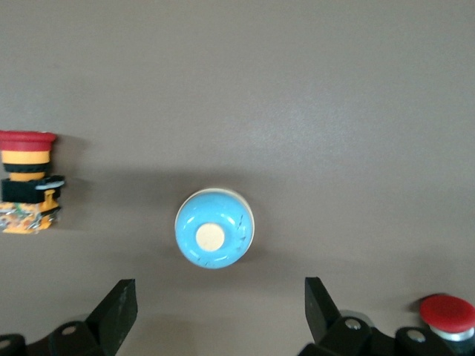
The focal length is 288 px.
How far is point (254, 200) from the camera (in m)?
0.240
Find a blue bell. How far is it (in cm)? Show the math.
Position in the image: (215, 227)
Opposite edges: (175, 228), (254, 228)
Size in the image = 254 - 175 = 79 px
Physical size ~ 5.9 cm
Depth = focal length * physical size / size in the image = 288 * 5.9 / 79 = 21.5 cm
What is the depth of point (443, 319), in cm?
21.9
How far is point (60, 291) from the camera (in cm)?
24.5
